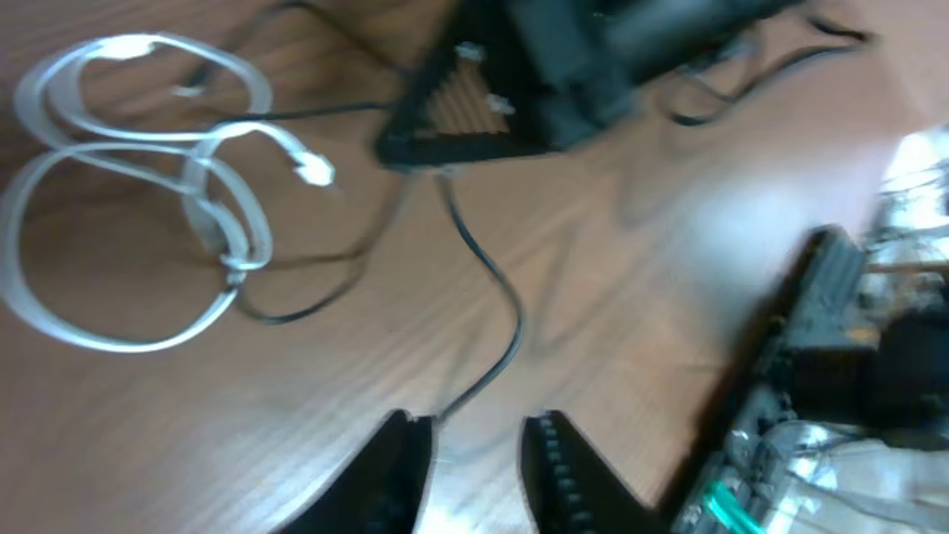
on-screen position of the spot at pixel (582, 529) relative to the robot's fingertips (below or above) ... below
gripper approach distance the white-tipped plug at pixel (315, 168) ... 21.8 centimeters
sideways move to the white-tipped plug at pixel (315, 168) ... 9.9 centimeters to the left
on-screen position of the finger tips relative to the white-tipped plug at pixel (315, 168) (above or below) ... below
